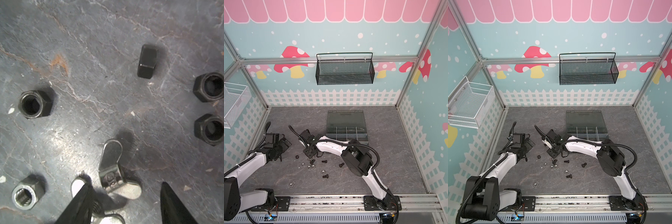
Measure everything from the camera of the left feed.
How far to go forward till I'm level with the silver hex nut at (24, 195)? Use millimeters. Around 15 mm forward.
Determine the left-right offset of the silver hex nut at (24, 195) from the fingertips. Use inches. Close to 3.4 in left.
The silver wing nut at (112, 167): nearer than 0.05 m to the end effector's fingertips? yes
